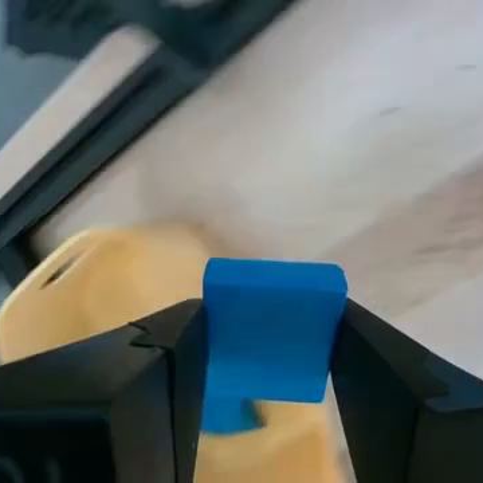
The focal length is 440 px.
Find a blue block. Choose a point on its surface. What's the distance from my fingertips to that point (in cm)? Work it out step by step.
Where the fingertips would meet: pixel (263, 321), depth ~ 11.0 cm
Blue block: pixel (274, 301), depth ~ 9.8 cm
Ahead = object depth - fingertip depth = 9.8 - 11.0 = -1.2 cm
Right of the fingertips ~ 0.1 cm
Down from the fingertips ~ -0.7 cm
Total distance = sqrt(ahead**2 + right**2 + down**2) = sqrt((-1.2)**2 + 0.1**2 + (-0.7)**2) = 1.4 cm
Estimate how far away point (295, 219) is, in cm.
20.2
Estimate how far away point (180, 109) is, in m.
0.20
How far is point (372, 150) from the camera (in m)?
0.18
